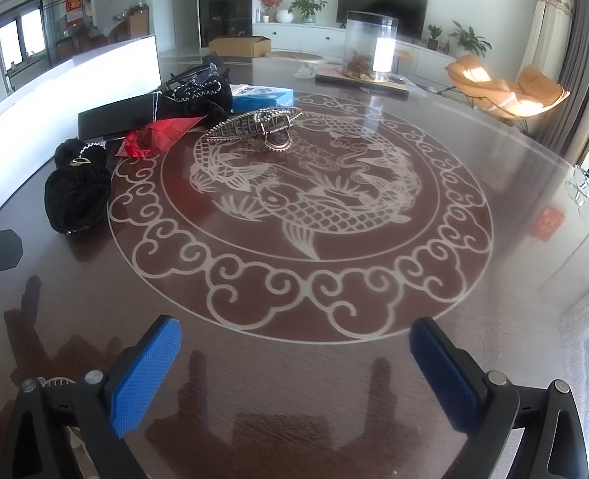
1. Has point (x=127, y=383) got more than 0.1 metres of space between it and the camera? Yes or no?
no
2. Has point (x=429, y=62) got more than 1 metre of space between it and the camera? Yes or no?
yes
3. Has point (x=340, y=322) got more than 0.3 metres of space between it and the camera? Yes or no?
no
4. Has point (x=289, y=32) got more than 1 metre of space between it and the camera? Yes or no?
yes
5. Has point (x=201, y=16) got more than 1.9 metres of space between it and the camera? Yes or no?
yes
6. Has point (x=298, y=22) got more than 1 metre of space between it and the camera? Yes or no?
yes
